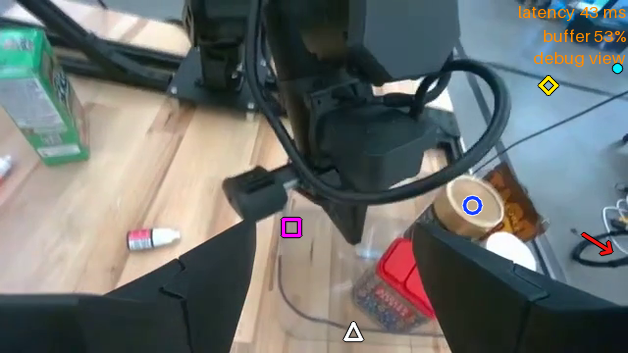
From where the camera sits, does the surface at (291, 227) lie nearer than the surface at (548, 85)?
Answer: yes
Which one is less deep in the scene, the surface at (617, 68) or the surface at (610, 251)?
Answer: the surface at (610, 251)
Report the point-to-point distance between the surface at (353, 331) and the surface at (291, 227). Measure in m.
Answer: around 0.129 m
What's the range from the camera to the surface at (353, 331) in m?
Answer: around 0.317 m
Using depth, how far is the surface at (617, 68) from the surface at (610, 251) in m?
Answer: around 2.455 m
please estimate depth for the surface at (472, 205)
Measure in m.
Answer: around 0.296 m
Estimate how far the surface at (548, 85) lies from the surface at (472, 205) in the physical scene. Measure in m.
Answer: around 2.941 m
